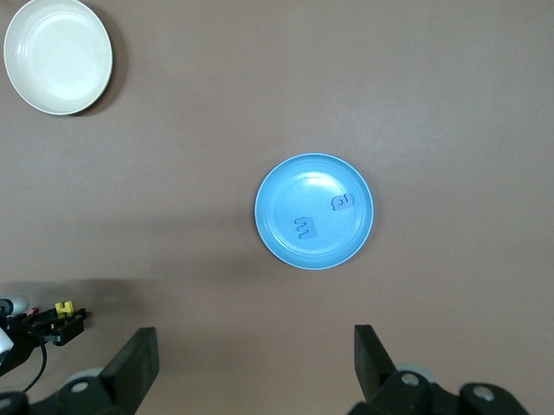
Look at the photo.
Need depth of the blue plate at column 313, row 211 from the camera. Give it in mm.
578
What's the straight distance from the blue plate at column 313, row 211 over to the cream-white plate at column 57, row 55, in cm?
53.5
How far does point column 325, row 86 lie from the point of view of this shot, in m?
0.558
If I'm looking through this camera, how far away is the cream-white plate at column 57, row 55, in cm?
59.4
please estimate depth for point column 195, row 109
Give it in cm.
58.4
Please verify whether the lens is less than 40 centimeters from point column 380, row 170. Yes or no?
No.
